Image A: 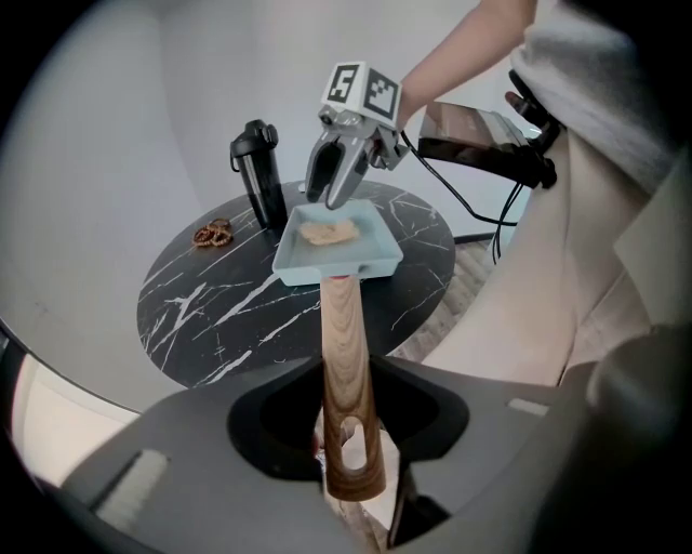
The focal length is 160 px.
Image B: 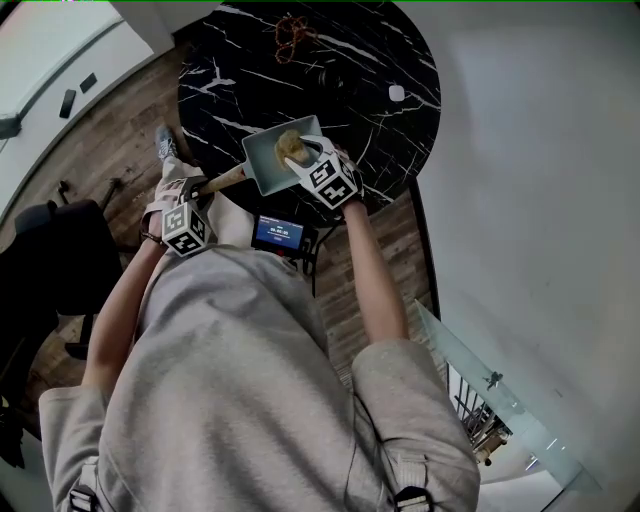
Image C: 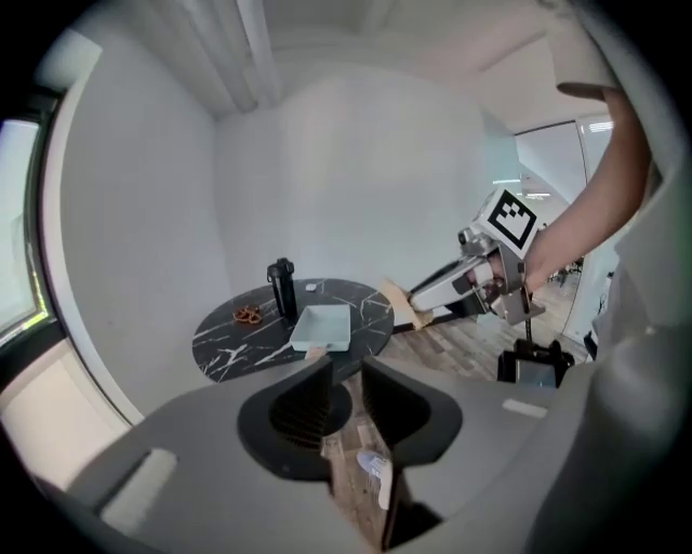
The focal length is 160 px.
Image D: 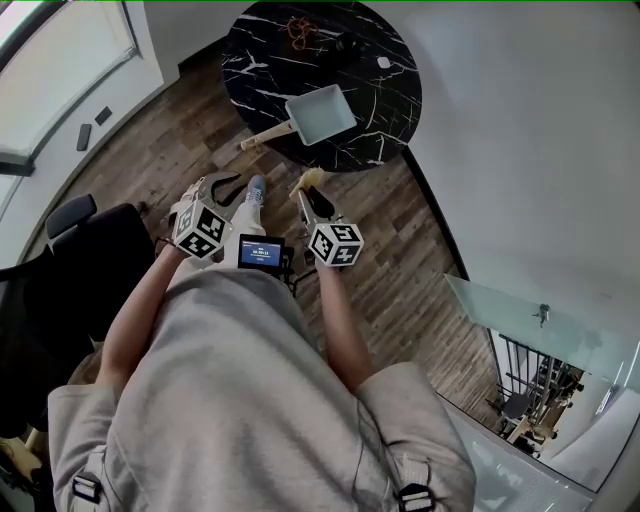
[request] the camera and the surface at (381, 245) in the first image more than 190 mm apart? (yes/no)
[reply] yes
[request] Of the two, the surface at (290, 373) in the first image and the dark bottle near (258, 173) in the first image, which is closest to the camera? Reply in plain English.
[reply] Comparing the surface at (290, 373) in the first image with the dark bottle near (258, 173) in the first image, the nearer to the camera is the surface at (290, 373) in the first image.
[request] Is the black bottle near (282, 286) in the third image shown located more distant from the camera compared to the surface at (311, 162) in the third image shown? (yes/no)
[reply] no
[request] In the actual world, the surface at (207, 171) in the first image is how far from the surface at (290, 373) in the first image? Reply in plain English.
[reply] The segment joining the surface at (207, 171) in the first image and the surface at (290, 373) in the first image has a length of 1168 mm.
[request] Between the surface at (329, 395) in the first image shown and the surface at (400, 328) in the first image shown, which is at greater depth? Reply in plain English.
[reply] Of the pair the surface at (329, 395) in the first image shown and the surface at (400, 328) in the first image shown, the one farther out is the surface at (400, 328) in the first image shown.
